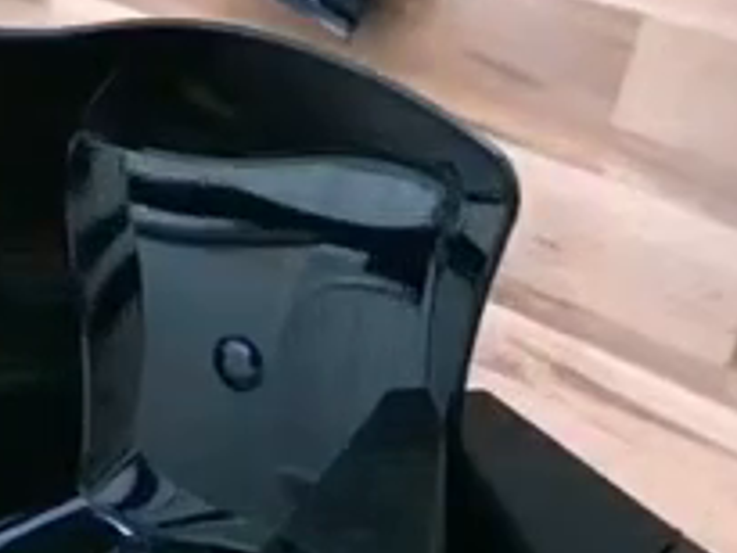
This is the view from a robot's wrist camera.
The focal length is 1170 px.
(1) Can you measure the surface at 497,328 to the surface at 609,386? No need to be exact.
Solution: 4 centimetres
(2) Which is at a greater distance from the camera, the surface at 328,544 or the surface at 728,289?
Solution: the surface at 728,289
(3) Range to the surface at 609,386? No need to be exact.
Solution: 32 centimetres
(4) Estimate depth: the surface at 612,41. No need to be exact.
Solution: 31 centimetres
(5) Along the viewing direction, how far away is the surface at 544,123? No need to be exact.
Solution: 32 centimetres
